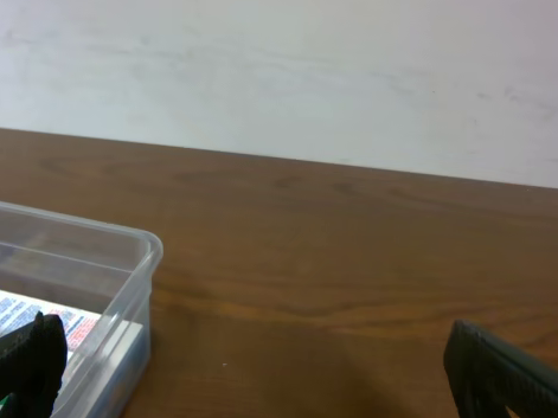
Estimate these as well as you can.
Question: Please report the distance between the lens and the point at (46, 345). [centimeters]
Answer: roughly 8.4 centimeters

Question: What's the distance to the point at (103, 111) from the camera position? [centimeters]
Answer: roughly 58.5 centimeters

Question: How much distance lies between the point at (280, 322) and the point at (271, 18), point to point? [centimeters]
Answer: roughly 39.8 centimeters

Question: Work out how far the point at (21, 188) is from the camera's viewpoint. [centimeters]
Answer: roughly 44.6 centimeters

